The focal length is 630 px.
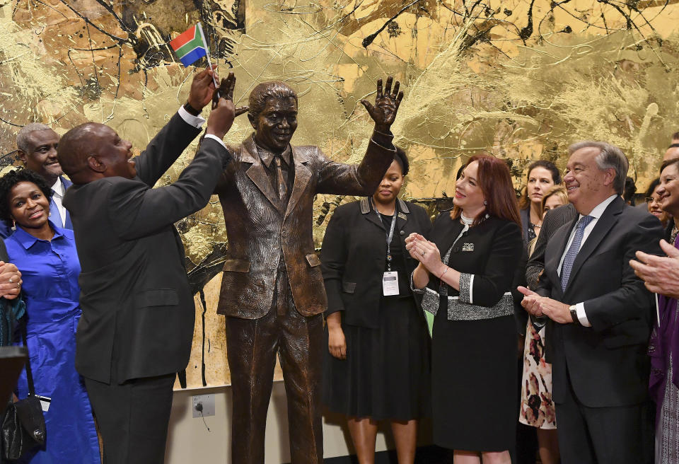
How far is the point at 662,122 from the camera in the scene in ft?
16.8

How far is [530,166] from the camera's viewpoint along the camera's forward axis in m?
4.64

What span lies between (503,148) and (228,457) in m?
2.93

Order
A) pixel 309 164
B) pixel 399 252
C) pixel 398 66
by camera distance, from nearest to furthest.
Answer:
1. pixel 309 164
2. pixel 399 252
3. pixel 398 66

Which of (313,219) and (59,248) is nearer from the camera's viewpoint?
(59,248)

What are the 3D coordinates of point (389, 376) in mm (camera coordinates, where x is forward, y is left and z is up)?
(3727, -294, -852)

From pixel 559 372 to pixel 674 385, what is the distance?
0.50 m

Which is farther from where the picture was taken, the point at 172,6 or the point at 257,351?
the point at 172,6

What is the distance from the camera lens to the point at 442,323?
3.27m

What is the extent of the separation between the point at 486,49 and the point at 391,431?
285cm

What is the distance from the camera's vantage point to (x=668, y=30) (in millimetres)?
5102

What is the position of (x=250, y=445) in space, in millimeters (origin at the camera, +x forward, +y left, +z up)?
(2664, 377, -898)

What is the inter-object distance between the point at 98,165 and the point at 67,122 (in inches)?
64.9

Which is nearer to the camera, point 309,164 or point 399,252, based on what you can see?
point 309,164

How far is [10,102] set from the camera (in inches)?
143

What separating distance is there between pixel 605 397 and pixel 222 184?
1948 millimetres

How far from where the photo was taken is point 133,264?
2.28m

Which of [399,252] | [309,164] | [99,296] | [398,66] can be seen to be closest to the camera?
[99,296]

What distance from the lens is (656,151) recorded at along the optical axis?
513cm

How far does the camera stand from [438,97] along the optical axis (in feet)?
15.0

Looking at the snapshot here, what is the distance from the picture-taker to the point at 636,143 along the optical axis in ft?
16.7

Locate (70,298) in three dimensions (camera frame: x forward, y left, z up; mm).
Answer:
(3014, 1282, -315)

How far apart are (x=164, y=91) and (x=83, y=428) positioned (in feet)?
6.61
